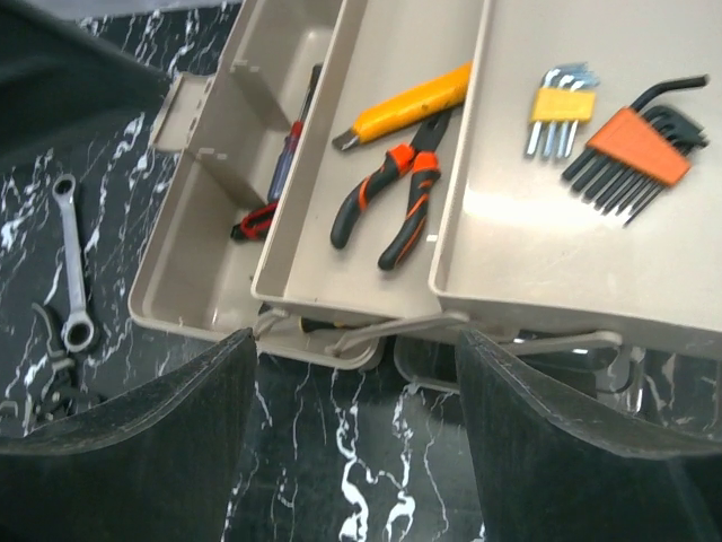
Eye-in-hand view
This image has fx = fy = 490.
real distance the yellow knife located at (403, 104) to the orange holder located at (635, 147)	17 centimetres.
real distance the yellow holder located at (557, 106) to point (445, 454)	29 centimetres.
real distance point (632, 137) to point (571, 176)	4 centimetres.
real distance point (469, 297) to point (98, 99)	17 centimetres.
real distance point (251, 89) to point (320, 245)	23 centimetres.
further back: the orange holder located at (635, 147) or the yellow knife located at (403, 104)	The yellow knife.
